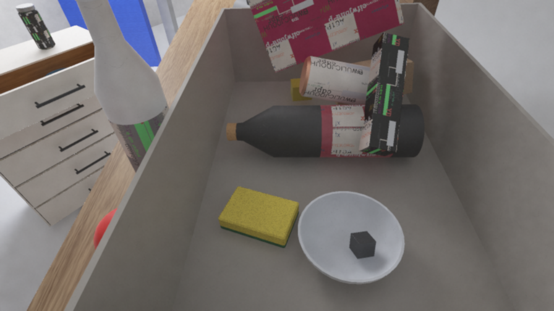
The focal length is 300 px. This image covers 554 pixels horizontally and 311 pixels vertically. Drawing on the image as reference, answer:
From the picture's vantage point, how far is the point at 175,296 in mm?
361

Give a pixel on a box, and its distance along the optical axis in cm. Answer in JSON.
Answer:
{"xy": [384, 95], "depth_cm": 44.3}

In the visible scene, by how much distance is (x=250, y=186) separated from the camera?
1.595 feet

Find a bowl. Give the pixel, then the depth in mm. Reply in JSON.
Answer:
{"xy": [335, 229], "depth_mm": 418}

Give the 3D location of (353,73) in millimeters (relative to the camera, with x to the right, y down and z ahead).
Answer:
(122, -132, 485)

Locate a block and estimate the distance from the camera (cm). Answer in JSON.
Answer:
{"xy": [362, 244], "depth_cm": 36.7}

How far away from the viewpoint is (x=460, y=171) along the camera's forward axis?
44.8 centimetres

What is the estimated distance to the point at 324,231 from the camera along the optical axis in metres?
0.416

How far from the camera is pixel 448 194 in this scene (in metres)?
0.460

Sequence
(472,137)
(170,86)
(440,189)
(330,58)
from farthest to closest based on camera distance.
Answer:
(170,86) → (330,58) → (440,189) → (472,137)

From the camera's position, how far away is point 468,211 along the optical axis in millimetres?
427

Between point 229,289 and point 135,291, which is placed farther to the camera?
point 229,289

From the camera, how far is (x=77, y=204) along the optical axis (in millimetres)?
1411

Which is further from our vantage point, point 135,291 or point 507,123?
point 507,123

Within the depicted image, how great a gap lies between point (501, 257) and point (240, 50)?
1.940 feet

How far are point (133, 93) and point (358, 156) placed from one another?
342mm

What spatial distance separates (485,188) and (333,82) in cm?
25.6

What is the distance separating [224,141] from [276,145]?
5.27 inches

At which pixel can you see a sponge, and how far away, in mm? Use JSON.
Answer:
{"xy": [259, 216], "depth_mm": 414}

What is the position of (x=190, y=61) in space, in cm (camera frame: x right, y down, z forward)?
(-23.8, -25.9, 83.1)

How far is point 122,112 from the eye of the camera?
360 mm
